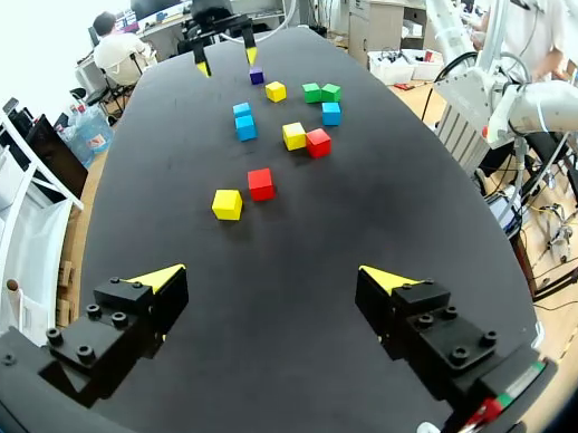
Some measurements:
Input: After rotating the image a quarter turn to the right, would the blue cube @ (330,108) sit above or below the yellow cube @ (229,201)?
Output: below
Input: If the image were flipped left-to-right, on which side of the yellow cube @ (229,201) would the blue cube @ (330,108) be, right or left?
Output: left
Input: Which side of the photo, bottom or top, should a crop start from so that the red cube @ (261,184) disappears before the blue cube @ (330,108)?
Output: bottom
